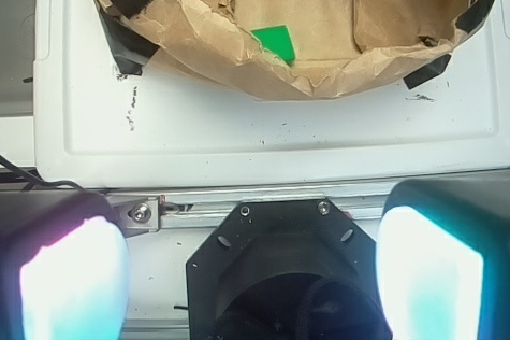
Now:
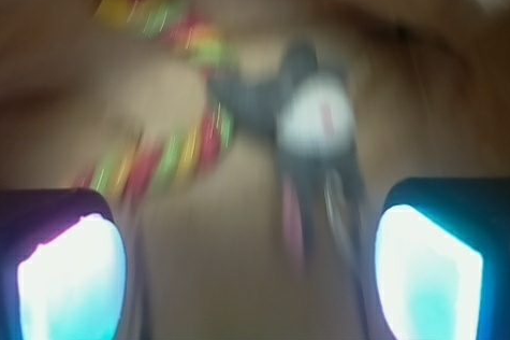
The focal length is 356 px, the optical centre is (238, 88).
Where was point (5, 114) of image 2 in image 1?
out of view
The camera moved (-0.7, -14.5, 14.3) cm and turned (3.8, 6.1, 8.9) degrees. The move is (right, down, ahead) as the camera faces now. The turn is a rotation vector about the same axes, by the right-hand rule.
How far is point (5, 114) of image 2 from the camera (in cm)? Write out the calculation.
Same point in image 1: out of view, so can't triangulate
Estimated depth ≈ 16.0 cm
